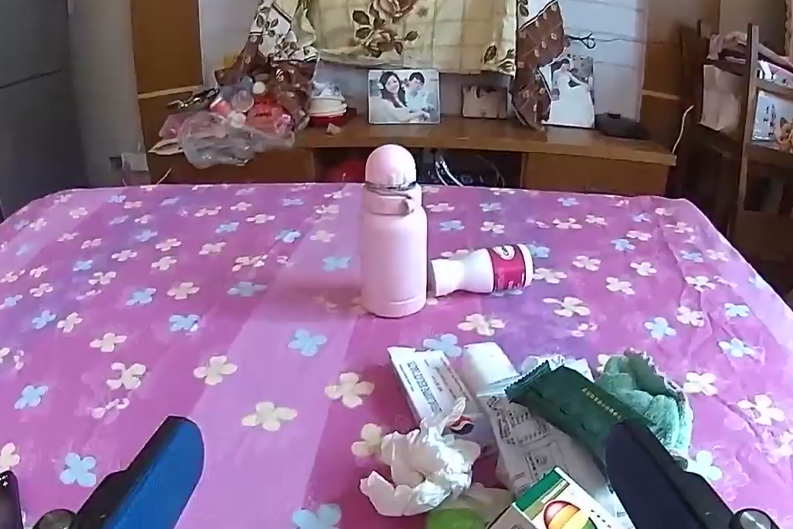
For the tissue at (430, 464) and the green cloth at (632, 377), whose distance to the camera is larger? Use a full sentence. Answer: Depth comparison of the tissue at (430, 464) and the green cloth at (632, 377): the farther is the green cloth.
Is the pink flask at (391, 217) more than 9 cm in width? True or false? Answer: false
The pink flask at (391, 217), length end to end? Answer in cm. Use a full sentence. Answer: The estimated length of the pink flask at (391, 217) is 16.9 cm.
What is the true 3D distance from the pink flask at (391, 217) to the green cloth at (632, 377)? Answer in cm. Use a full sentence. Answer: The direct distance between the pink flask at (391, 217) and the green cloth at (632, 377) works out to 25.3 cm.
